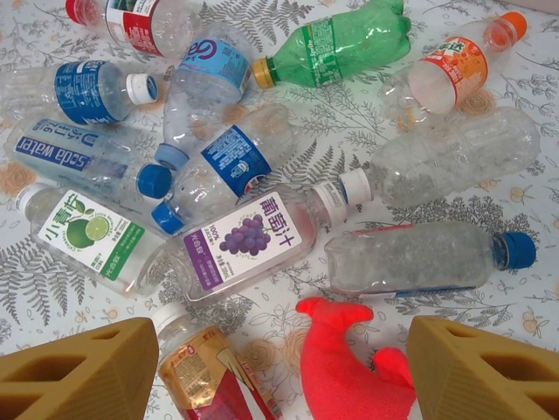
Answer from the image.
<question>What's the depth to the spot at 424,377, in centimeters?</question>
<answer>That's 8.4 centimeters.</answer>
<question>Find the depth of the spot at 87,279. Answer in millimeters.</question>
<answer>Roughly 341 millimeters.</answer>
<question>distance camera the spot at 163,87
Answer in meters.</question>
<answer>0.403 meters, roughly.</answer>
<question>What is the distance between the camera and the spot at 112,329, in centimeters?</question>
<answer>8.3 centimeters from the camera.</answer>
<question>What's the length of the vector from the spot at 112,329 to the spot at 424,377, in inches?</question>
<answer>Around 3.0 inches.</answer>
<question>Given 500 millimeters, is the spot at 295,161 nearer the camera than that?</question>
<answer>Yes.</answer>
